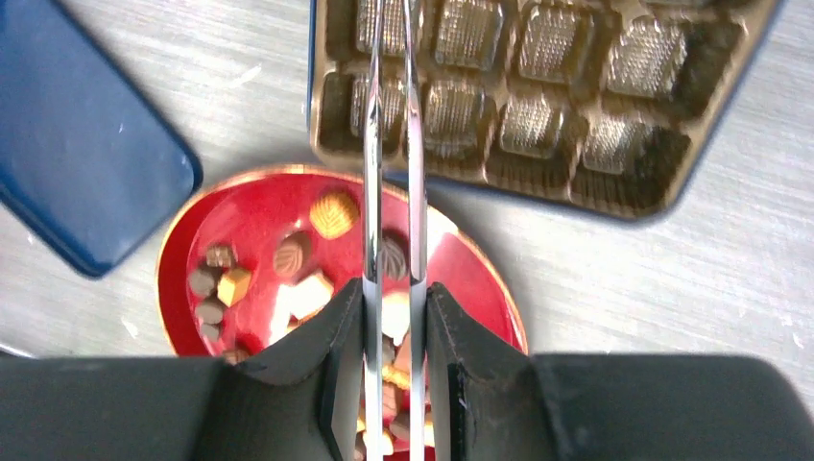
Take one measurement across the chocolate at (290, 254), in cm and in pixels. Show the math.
True size ≈ 3.7 cm
Edge pixels: (278, 273), (305, 234)
Apparent size = √((305 - 278)² + (273 - 234)²) = 47 px
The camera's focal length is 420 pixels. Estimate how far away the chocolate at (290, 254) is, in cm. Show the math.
Depth = focal length · true size / apparent size = 420 · 3.7 / 47 = 33.1 cm
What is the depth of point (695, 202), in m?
0.241
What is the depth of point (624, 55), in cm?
21.2
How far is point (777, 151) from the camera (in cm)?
22.0
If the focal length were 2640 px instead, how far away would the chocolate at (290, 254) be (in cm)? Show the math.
Depth = focal length · true size / apparent size = 2640 · 3.7 / 47 = 207.8 cm
